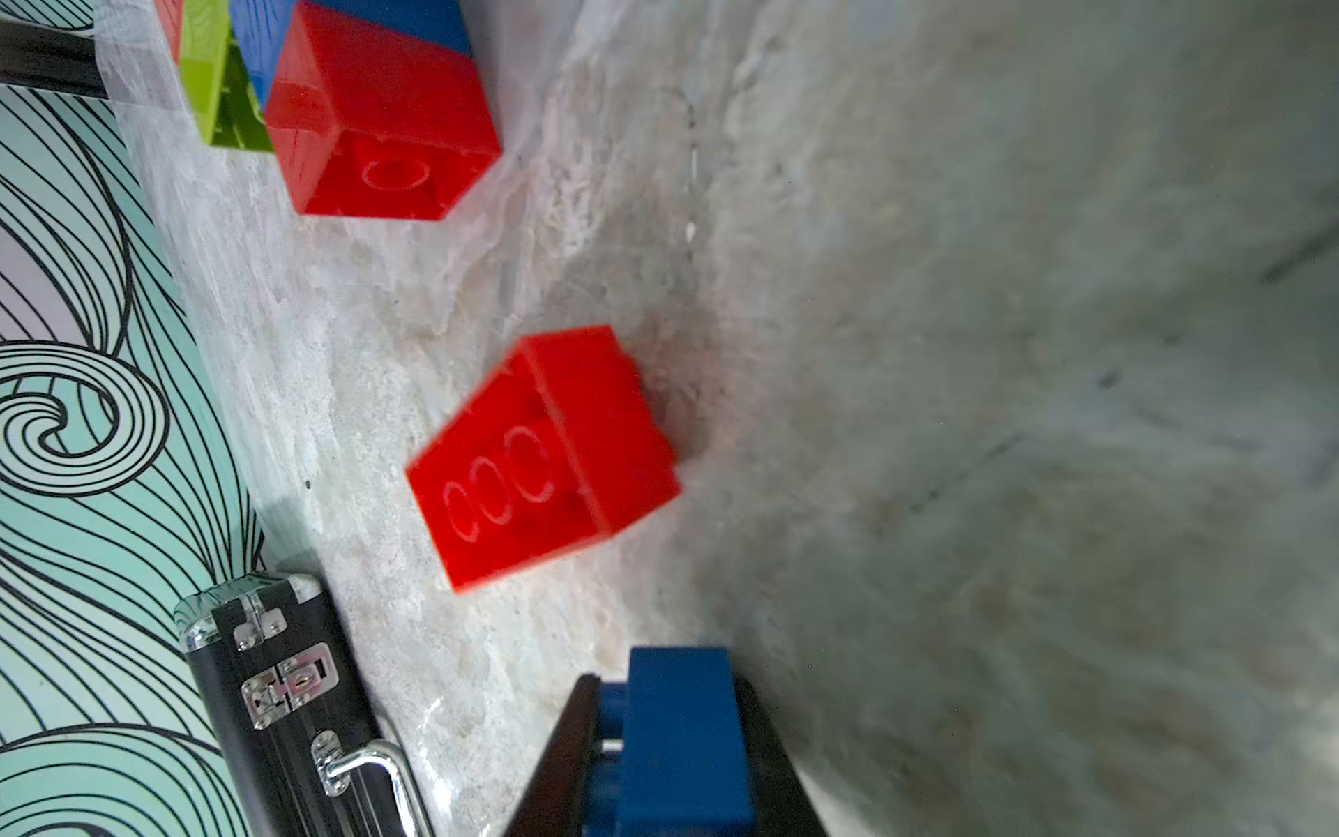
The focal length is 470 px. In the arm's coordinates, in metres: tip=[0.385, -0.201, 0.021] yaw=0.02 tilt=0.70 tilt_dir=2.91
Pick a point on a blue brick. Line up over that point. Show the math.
Blue brick: at (682, 748)
Going straight down, the gripper lands at: (692, 659)
Gap right in the picture ≈ 0.016 m (as if seen from straight overhead; perspective puts the point's pixel left of the landing spot)
Gap up in the picture ≈ 0.012 m (as if seen from straight overhead; perspective puts the point's pixel below the landing spot)
Picture right, in the arm's axes = (cos(yaw), sin(yaw)) = (cos(0.02), sin(0.02)) = (1.000, 0.020)
Picture up, in the arm's axes = (-sin(yaw), cos(yaw)) = (-0.020, 1.000)
Move = gap right * picture right + gap up * picture up = 0.016 * (1.000, 0.020) + 0.012 * (-0.020, 1.000) = (0.016, 0.012) m
Target = tip + move = (0.385, -0.201) + (0.016, 0.012) = (0.401, -0.189) m
Distance to move = sqrt(0.016^2 + 0.012^2) = 0.02000 m
Lined up before the move (within 0.02 m)? 0.02000 >= 0.02, so no
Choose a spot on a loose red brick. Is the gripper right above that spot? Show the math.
Loose red brick: at (549, 448)
Going straight down, the gripper lands at: (692, 659)
Gap right in the picture ≈ -0.012 m
Gap up in the picture ≈ 0.050 m
Picture right, in the arm's axes = (cos(yaw), sin(yaw)) = (cos(0.02), sin(0.02)) = (1.000, 0.020)
Picture up, in the arm's axes = (-sin(yaw), cos(yaw)) = (-0.020, 1.000)
Move = gap right * picture right + gap up * picture up = -0.012 * (1.000, 0.020) + 0.050 * (-0.020, 1.000) = (-0.013, 0.050) m
Target = tip + move = (0.385, -0.201) + (-0.013, 0.050) = (0.372, -0.151) m
Distance to move = sqrt((-0.013)^2 + 0.050^2) = 0.052 m
Lined up (within 0.02 m)? 0.052 >= 0.02, so no
